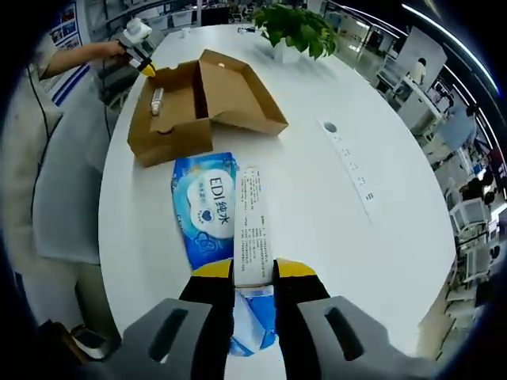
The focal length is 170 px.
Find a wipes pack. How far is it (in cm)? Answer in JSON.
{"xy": [203, 178], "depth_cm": 25.3}
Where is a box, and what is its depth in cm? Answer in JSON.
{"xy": [215, 87], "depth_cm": 31.2}
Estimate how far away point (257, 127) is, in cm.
29.9
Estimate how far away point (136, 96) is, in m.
0.40
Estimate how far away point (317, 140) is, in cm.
37.3
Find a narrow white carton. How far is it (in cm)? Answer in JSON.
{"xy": [252, 249], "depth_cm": 11.2}
